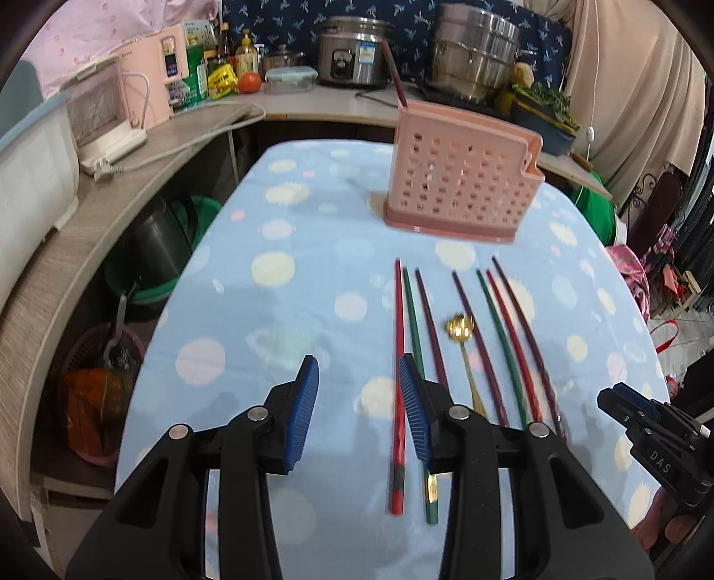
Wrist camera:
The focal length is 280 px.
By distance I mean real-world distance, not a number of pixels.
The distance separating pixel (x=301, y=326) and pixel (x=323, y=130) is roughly 51.5 centimeters.
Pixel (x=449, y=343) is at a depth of 23.1 centimeters.
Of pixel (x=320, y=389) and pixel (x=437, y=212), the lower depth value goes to pixel (x=320, y=389).
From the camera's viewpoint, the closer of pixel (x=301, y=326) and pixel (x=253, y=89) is pixel (x=301, y=326).
